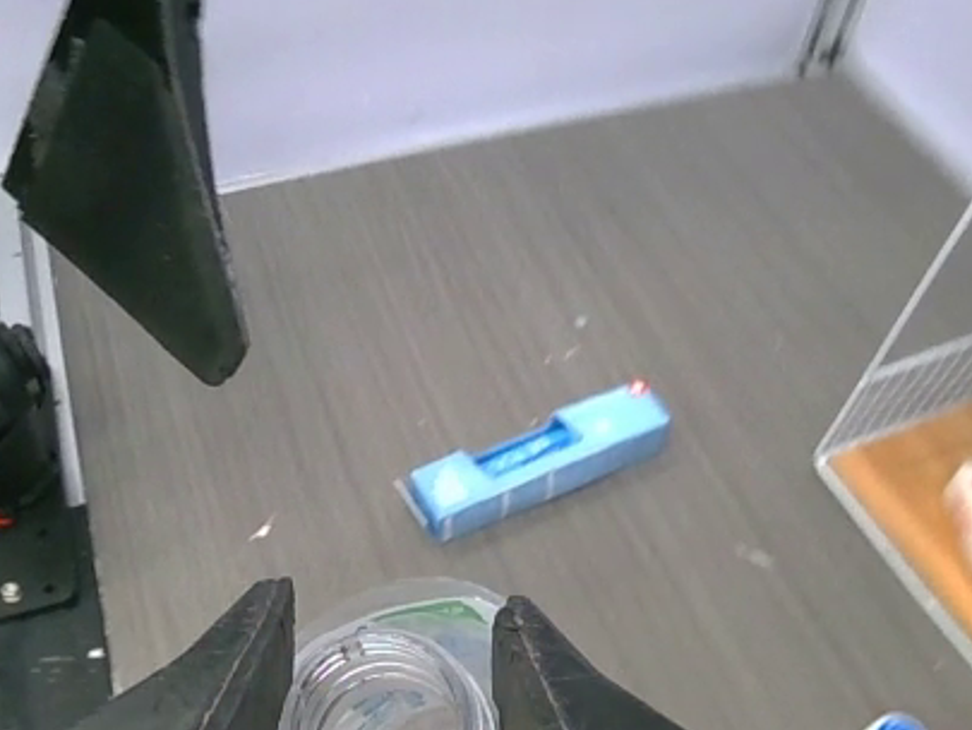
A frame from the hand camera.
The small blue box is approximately four centimetres in width.
